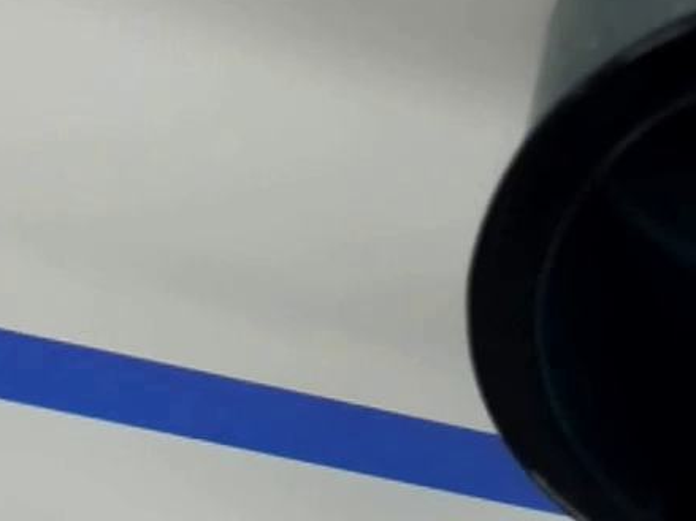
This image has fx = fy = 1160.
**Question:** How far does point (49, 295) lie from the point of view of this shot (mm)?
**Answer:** 294 mm

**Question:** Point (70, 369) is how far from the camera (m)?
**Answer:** 0.307 m

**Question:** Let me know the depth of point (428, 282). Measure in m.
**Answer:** 0.270 m

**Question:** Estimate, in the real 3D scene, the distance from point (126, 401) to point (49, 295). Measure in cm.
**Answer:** 3.4 cm

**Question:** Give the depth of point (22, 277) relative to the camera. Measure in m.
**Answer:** 0.293 m

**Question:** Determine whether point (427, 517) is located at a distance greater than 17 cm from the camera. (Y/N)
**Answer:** Y

